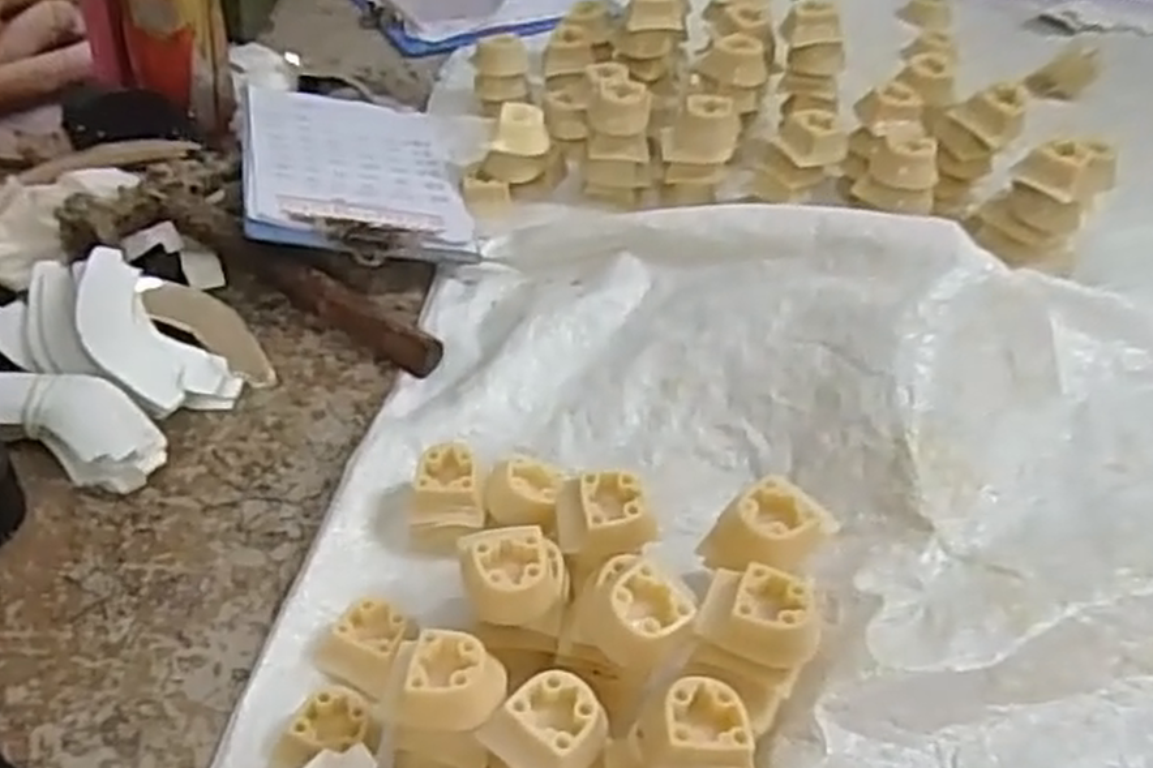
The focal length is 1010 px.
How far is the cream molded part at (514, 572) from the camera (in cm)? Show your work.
Edge pixels: (462, 578), (568, 578)
True span ≈ 4.6 cm
Span in the image = 568 - 462 = 106 px
Distance = focal length · true span / span in the image = 1010 · 4.6 / 106 = 43.8 cm
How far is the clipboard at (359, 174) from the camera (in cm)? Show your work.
Edge pixels: (242, 191), (472, 219)
True span ≈ 16.0 cm
Span in the image = √((472 - 242)² + (219 - 191)²) = 232 px
Distance = focal length · true span / span in the image = 1010 · 16.0 / 232 = 69.7 cm
